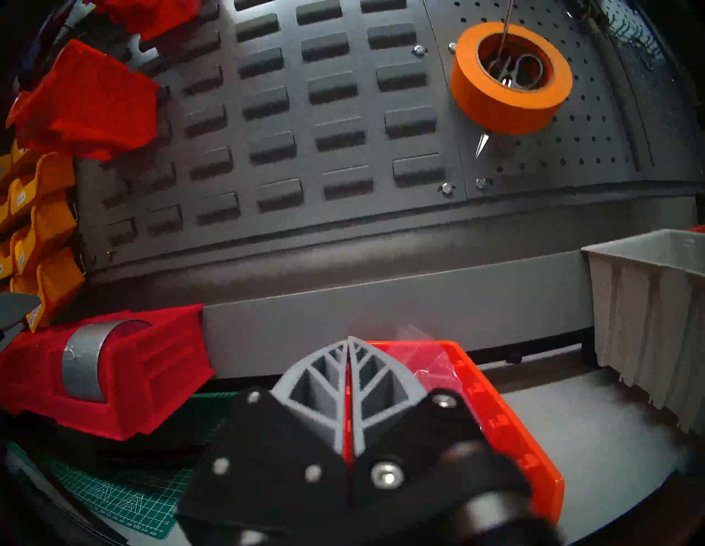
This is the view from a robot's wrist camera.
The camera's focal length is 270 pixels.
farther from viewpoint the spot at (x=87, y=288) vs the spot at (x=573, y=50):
spot at (x=87, y=288)
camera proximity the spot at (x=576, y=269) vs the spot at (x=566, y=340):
spot at (x=576, y=269)
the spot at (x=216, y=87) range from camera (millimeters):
275
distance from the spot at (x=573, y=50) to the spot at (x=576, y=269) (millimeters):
275
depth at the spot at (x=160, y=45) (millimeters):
271
